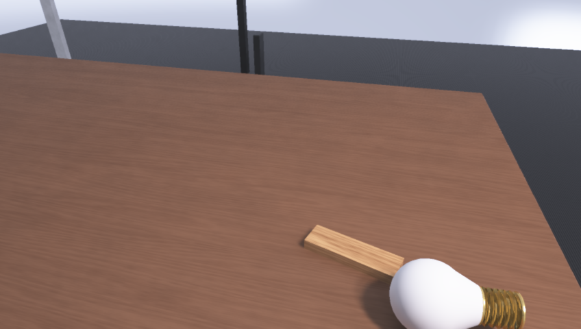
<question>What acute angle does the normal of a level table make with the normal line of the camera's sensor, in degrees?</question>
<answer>59</answer>
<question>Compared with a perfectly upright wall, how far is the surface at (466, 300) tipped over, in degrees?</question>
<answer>46</answer>
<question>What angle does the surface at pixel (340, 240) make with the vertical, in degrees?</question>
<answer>90</answer>
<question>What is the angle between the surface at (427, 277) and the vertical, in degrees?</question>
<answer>72</answer>
